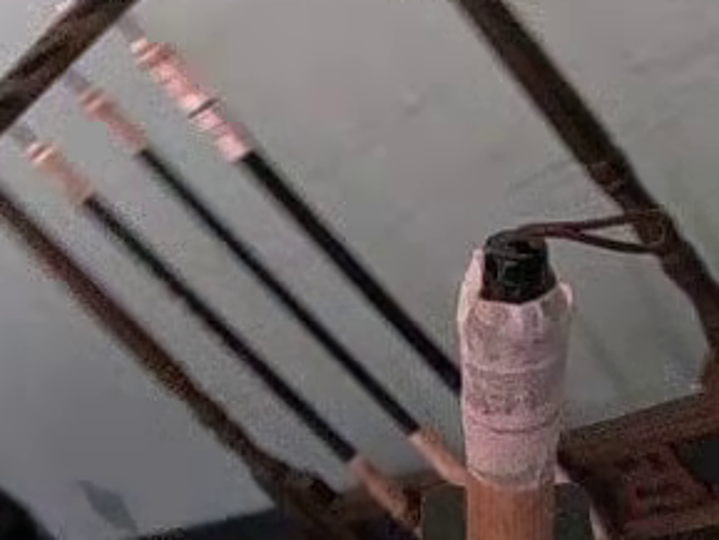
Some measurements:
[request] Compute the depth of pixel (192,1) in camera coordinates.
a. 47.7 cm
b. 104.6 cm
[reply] a. 47.7 cm
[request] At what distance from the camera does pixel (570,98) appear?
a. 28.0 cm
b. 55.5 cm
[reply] a. 28.0 cm
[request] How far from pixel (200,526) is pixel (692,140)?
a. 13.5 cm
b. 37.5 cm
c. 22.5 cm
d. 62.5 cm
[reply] d. 62.5 cm
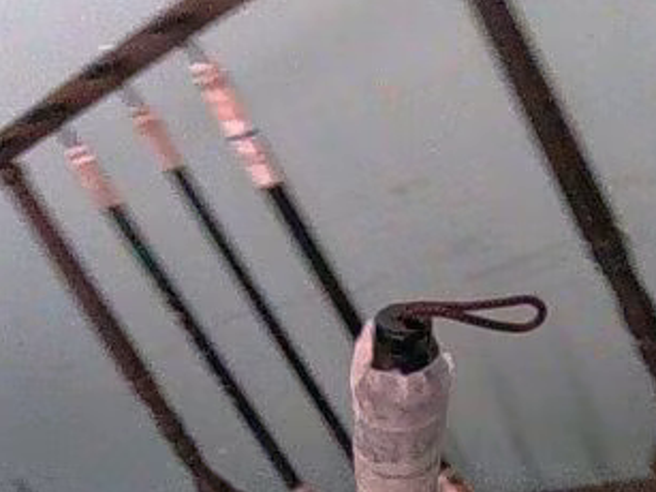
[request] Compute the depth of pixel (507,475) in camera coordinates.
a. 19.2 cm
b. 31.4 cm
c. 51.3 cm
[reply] c. 51.3 cm
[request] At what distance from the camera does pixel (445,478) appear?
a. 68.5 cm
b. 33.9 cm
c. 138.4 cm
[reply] b. 33.9 cm
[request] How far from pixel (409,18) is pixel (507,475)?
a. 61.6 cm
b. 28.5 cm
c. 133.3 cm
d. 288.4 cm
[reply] b. 28.5 cm
